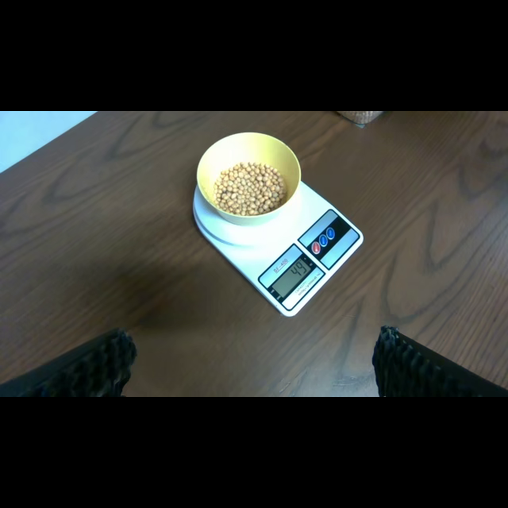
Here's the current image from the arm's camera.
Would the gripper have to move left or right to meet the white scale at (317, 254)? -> right
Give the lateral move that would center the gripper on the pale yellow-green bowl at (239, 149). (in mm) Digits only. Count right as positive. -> -21
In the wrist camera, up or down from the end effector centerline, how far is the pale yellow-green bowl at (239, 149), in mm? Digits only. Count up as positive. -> 48
